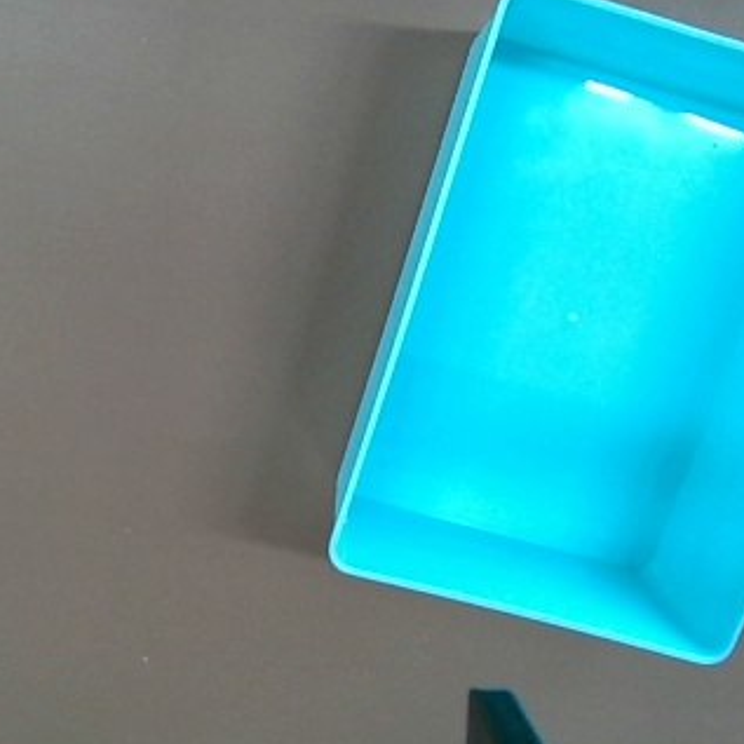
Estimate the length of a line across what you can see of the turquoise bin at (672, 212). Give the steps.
Physical span: about 31.9 cm
Edge pixels: (550, 622), (729, 41)
Span in pixels = sqrt((729 - 550)^2 + (622 - 41)^2) = 608 px
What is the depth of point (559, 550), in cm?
60.6
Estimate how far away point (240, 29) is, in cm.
53.5
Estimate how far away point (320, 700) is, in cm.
63.4
